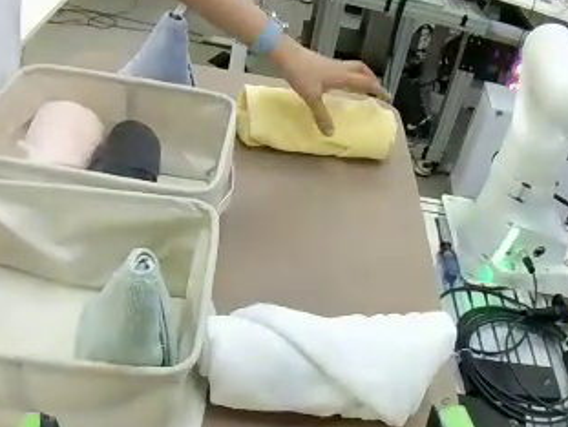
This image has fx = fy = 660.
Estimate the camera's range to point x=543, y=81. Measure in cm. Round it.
Point x=543, y=81 appears at a camera distance of 93 centimeters.

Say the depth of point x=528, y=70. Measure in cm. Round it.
Point x=528, y=70 lies at roughly 98 centimeters from the camera.

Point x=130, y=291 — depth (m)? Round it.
The camera sees point x=130, y=291 at a depth of 0.45 meters.

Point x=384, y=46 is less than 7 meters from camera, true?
Yes.

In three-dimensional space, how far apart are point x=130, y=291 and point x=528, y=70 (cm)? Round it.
Measured in 3D, the distance from point x=130, y=291 to point x=528, y=70 is 78 centimeters.

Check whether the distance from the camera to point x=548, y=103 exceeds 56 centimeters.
Yes.

